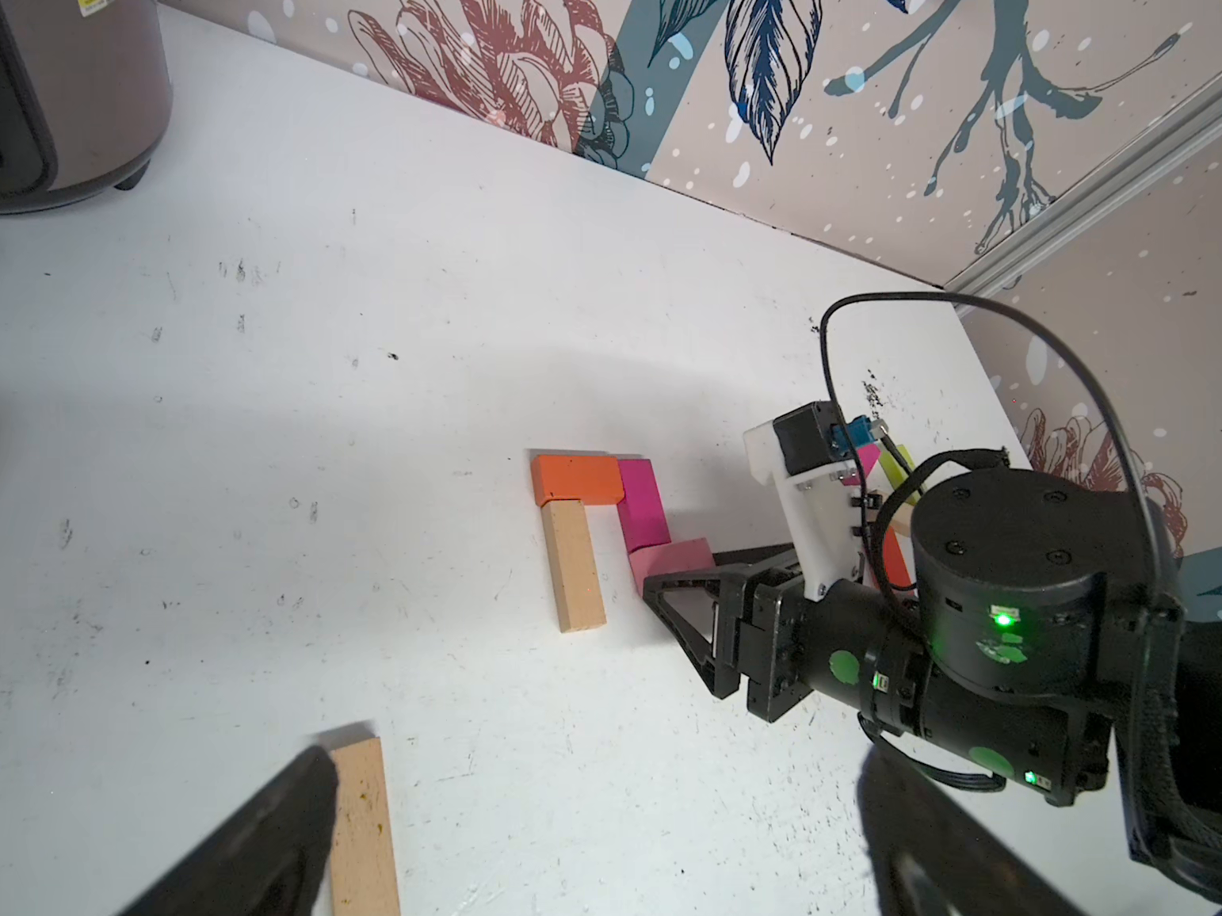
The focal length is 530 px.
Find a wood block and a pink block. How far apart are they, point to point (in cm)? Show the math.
Wood block: at (568, 540), depth ≈ 33.2 cm
Pink block: at (642, 520), depth ≈ 36.3 cm
Offset in the image plane ≈ 4.9 cm
Depth offset = 36.3 − 33.2 = 3.1 cm
Total distance = √(offset in the image plane² + depth offset²) = √(4.9² + 3.1²) = 5.8 cm
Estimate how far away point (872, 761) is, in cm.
9.3
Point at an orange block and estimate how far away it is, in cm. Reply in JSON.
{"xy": [568, 477], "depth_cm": 35.0}
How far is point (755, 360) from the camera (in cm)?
52.2
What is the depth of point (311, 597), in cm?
26.9
